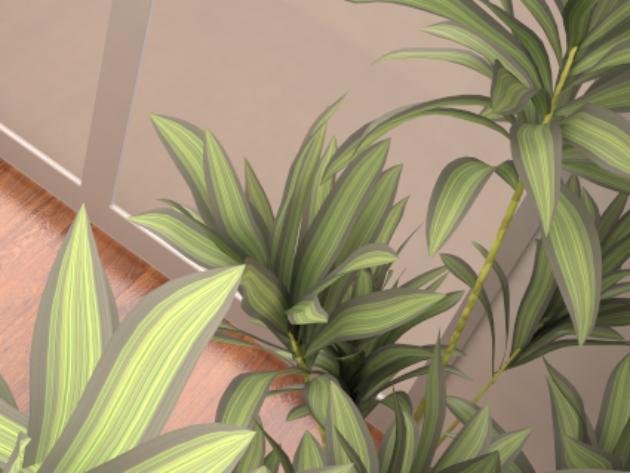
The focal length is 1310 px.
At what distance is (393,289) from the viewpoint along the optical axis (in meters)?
1.81

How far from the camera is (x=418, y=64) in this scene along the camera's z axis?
2.61m

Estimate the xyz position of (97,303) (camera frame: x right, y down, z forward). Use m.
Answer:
(-0.18, 0.05, 1.05)

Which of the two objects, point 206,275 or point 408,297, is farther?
point 408,297

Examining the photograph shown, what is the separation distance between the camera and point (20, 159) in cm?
354

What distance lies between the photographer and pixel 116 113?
10.5 ft

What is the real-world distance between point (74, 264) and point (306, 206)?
989mm

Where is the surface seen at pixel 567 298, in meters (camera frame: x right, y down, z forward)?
(0.33, 0.08, 1.77)

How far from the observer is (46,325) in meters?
1.04

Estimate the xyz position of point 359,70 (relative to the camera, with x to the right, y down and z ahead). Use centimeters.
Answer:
(9, -33, 270)

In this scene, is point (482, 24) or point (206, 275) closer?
point (206, 275)

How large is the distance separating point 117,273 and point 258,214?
1631 mm

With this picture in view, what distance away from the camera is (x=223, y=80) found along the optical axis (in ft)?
9.63

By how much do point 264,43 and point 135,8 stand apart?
344 mm

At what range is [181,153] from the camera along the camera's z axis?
1856mm

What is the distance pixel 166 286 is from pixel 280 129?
80.4 inches

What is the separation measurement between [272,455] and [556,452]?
0.56 m

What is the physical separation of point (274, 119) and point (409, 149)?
34 centimetres

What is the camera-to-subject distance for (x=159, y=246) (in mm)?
3414

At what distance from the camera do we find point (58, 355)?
1.05 meters
